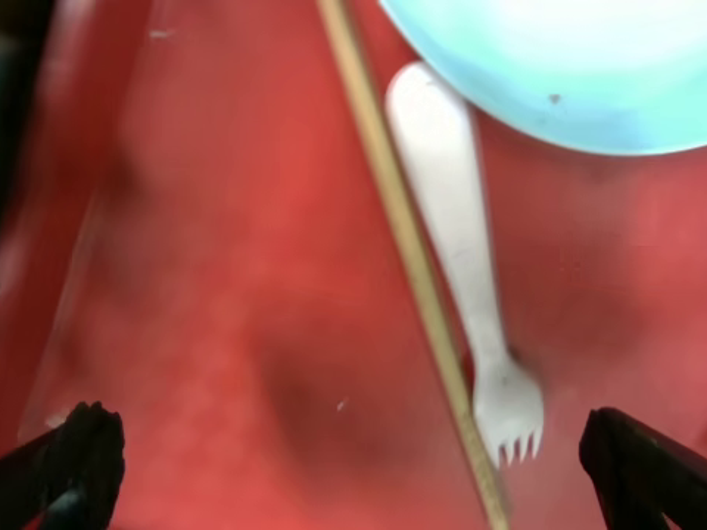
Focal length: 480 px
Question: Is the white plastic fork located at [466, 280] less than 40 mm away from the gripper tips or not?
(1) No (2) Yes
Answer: 1

